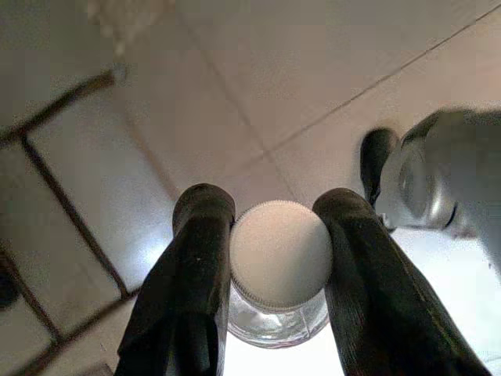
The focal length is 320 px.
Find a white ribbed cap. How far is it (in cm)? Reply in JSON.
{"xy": [280, 248], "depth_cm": 8.1}
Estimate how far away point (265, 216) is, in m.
0.083
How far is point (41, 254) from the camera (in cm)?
88.3
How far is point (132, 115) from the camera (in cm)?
69.6
